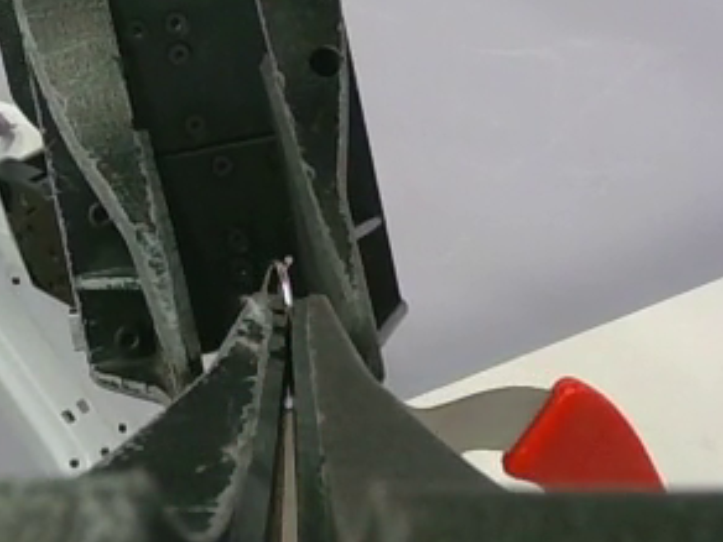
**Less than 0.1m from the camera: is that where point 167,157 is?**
Nope

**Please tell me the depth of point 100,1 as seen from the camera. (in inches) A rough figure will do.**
8

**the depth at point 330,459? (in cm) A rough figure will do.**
9

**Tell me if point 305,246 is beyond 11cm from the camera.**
Yep

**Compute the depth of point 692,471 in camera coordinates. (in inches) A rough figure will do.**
26

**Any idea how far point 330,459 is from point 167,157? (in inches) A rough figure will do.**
6

